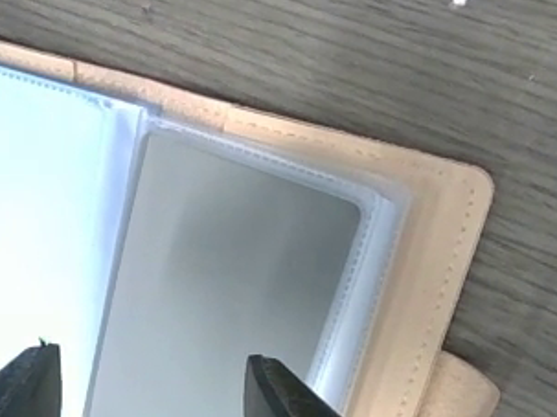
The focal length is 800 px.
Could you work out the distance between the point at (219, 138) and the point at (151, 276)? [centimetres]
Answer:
around 3.8 centimetres
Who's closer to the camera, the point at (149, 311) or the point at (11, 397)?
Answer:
the point at (11, 397)
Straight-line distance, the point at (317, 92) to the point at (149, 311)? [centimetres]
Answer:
around 6.6 centimetres
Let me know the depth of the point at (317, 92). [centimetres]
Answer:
around 17.8 centimetres
